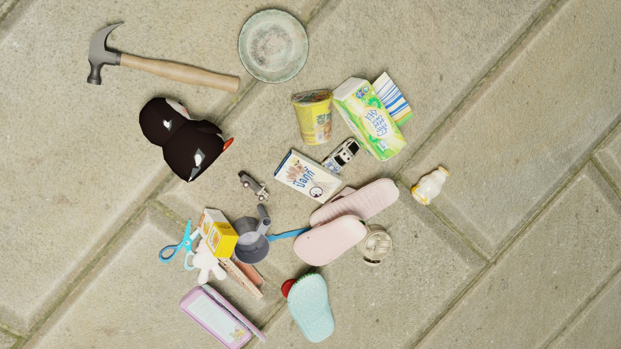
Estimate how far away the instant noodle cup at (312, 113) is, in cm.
103.3
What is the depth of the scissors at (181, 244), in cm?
107.4
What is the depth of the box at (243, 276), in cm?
109.6
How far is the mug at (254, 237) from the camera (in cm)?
106.4
